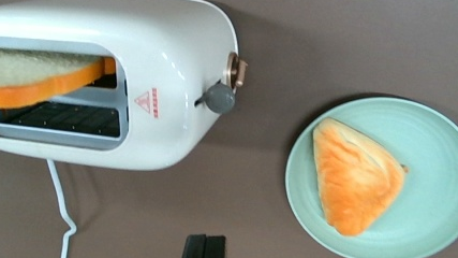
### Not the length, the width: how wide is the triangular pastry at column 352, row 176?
10.7 centimeters

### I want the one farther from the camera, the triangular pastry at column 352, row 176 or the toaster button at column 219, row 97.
The triangular pastry

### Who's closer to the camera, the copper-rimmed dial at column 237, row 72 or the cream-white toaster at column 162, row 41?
The cream-white toaster

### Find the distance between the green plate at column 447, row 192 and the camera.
44.3 centimeters

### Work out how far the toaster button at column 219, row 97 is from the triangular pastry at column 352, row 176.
17.8 centimeters

